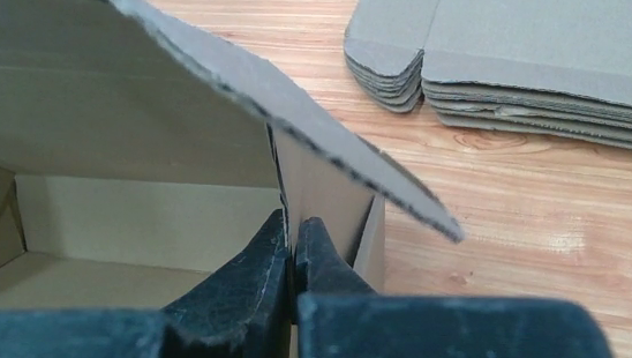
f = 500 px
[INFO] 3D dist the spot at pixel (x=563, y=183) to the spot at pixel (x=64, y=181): 31.5cm
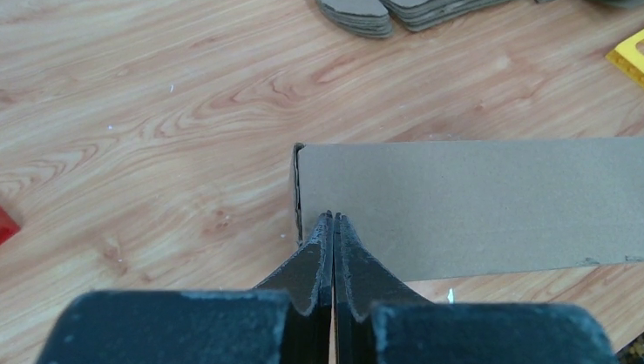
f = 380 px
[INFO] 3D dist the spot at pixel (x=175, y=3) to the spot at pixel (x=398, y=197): 34.2cm
